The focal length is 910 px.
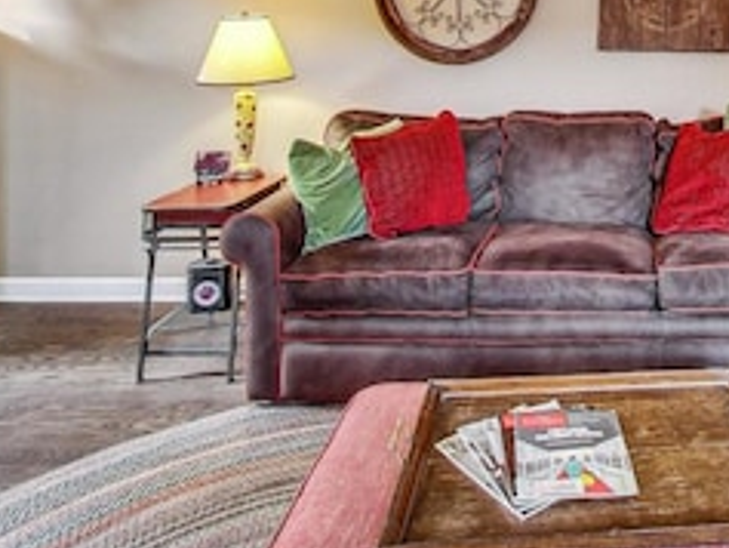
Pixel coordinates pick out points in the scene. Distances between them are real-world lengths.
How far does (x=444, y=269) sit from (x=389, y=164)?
0.51m

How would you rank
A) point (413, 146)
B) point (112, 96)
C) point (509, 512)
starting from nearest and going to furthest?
point (509, 512) → point (413, 146) → point (112, 96)

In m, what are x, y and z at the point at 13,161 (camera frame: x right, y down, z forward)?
(-1.51, -0.54, 4.63)

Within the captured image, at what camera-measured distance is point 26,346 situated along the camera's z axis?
4.05m

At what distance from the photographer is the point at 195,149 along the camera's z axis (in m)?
4.41

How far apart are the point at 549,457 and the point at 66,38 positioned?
137 inches

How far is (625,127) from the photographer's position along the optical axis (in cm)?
338

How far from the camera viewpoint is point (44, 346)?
4.04 m

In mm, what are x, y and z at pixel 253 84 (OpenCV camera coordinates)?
(-441, -807, 4008)

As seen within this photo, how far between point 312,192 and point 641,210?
1.20 metres

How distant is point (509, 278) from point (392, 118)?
110 centimetres

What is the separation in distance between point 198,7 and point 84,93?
0.65 metres

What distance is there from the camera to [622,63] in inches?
151

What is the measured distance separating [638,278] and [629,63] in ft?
4.59

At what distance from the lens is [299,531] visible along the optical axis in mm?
1605

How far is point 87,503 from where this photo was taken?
107 inches

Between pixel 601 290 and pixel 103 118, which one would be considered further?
pixel 103 118

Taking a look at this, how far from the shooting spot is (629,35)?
3.76 meters

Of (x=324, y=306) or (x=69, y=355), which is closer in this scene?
(x=324, y=306)

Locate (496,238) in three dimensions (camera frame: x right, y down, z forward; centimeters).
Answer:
(47, -12, 320)

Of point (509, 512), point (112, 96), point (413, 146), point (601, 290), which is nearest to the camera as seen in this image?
point (509, 512)

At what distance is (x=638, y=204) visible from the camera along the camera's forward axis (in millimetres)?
3333
